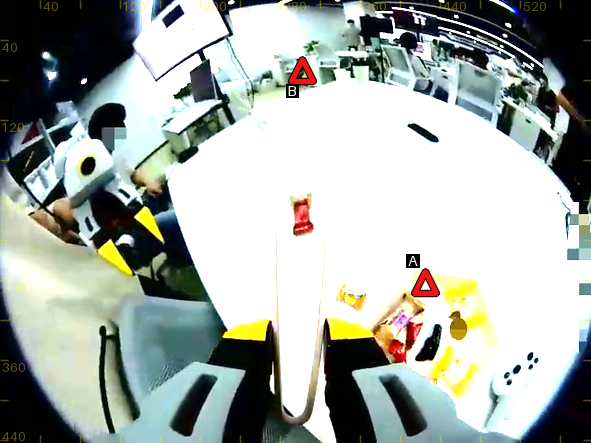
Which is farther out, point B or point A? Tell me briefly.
Point B is further away.
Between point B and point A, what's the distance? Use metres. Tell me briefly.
They're about 4.544 m apart.
